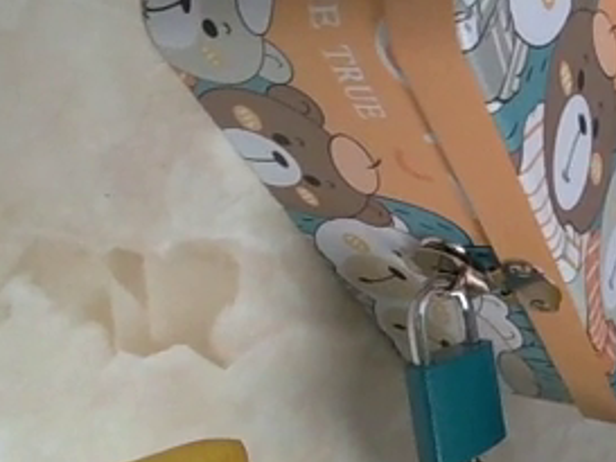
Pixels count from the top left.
Distance from point (82, 314) to the glossy box located at (479, 1)? (in metres) Return JSON.

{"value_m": 0.097}

What is the distance between point (233, 154) and point (524, 125), measured point to point? (in metres) Return JSON.

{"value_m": 0.073}

From the camera's point of view, is the glossy box located at (479, 1) or point (82, 314) farther away? Return JSON.

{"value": "point (82, 314)"}

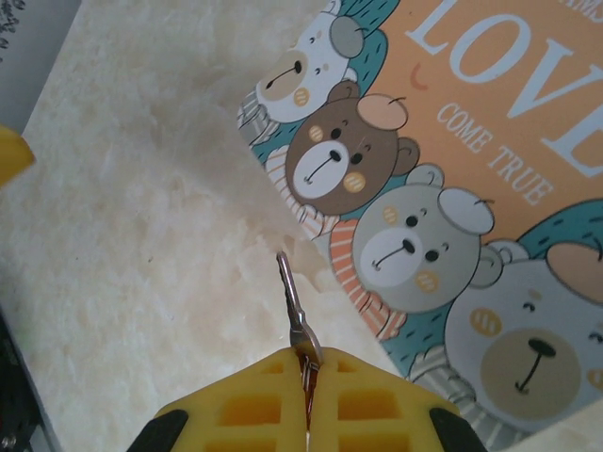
Distance from the pale worktop located at (142, 236) to point (530, 302)? (in metres) Return JSON.

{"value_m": 0.306}

What is the distance between point (132, 338) and the box located at (471, 141), measured point to point? (in metres) Return JSON.

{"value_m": 0.299}

From the camera's point of view, is point (301, 38) or the box located at (471, 141) farther away? Return JSON.

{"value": "point (301, 38)"}

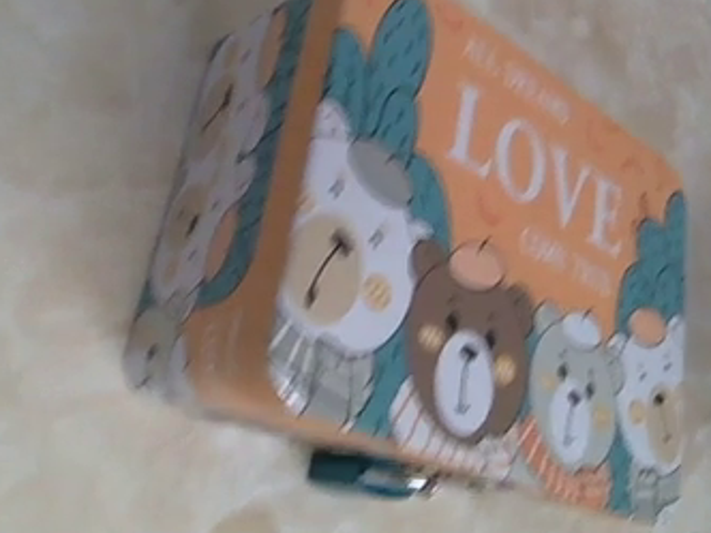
Distance from the single padlock located at (367, 471) to point (600, 93)? (in metres) Return JSON.

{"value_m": 0.257}

What is the distance between point (219, 531) and point (482, 28), measured point to point? (in metres) Return JSON.

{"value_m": 0.171}

